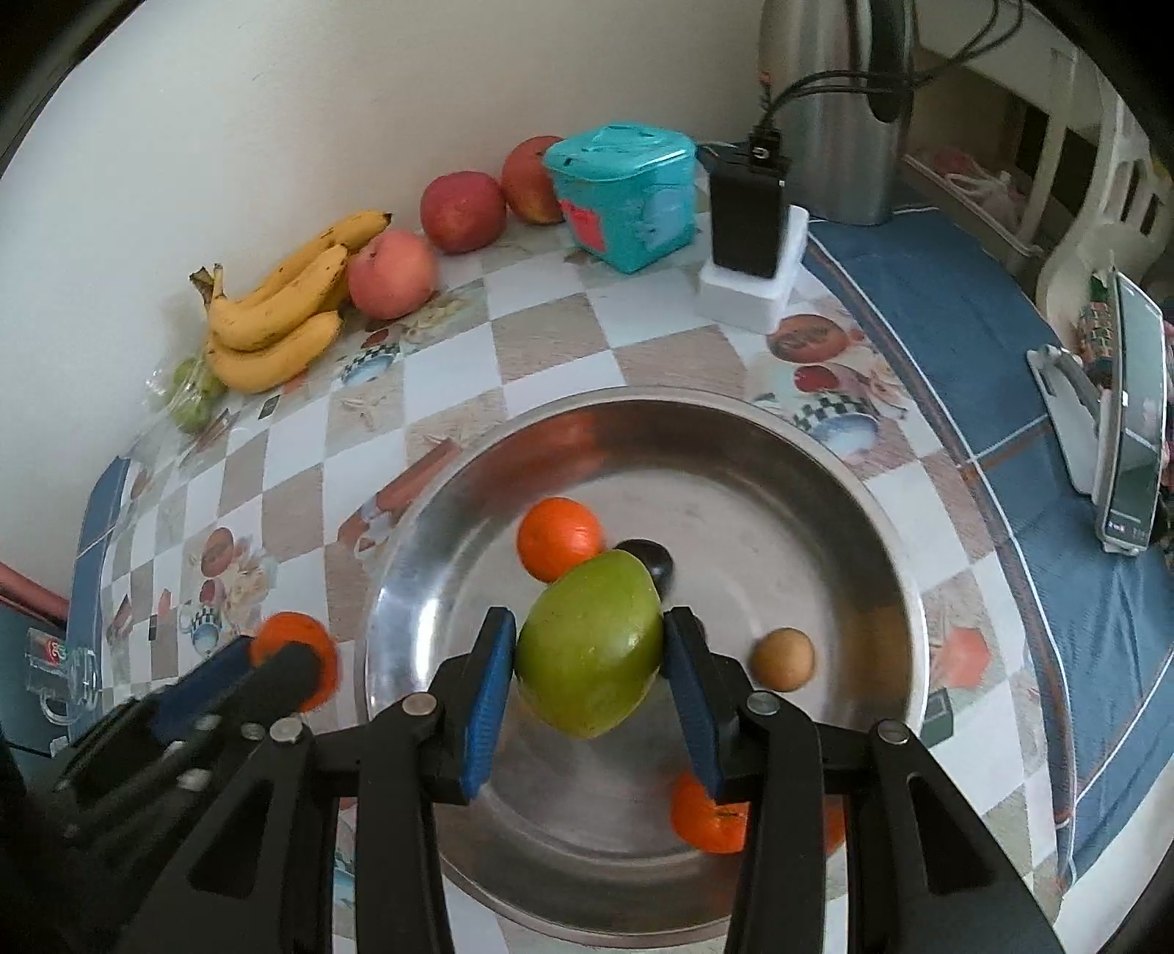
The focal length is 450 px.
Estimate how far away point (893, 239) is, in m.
0.25
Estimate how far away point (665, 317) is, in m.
0.25
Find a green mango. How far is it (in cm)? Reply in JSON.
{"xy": [591, 643], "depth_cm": 10.6}
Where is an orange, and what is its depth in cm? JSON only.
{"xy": [708, 817], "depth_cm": 12.3}
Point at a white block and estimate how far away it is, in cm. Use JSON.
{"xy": [741, 296], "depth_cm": 22.0}
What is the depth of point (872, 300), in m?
0.23
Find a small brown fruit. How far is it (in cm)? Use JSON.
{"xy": [784, 658], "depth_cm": 15.0}
